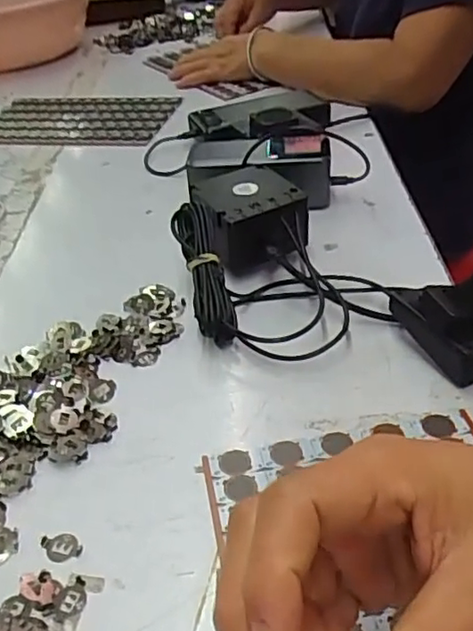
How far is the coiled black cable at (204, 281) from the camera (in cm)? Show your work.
Opposite edges: (186, 202), (222, 347)
Actual span: about 10.8 cm
Span in the image = sqrt((222 - 186)^2 + (347 - 202)^2) = 149 px
Focal length: about 610 px
Distance = focal length * actual span / span in the image = 610 * 10.8 / 149 = 44.2 cm
